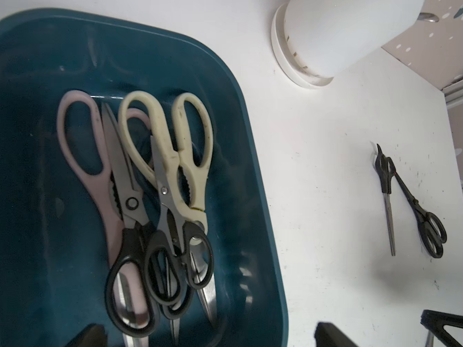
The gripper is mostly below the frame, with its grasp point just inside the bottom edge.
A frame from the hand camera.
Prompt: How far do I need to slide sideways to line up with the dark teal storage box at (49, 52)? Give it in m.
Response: 0.103 m left or so.

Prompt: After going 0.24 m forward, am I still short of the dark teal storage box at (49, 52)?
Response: no

